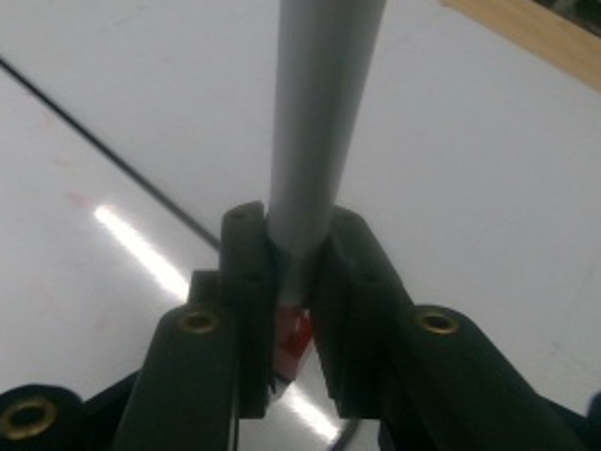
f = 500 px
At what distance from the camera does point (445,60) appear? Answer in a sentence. Point (445,60) sits 25.0 centimeters from the camera.
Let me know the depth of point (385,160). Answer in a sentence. From the viewpoint of this photo, point (385,160) is 20.1 centimeters away.
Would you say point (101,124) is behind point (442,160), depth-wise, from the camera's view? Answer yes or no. no
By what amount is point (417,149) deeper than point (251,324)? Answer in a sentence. Behind point (251,324), at a greater camera distance, sits point (417,149), by 13.2 centimeters.
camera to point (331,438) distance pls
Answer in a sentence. Seen from the camera, point (331,438) lies at a depth of 13.3 centimeters.
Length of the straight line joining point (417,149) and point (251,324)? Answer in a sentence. From point (417,149) to point (251,324) it is 15.0 centimeters.
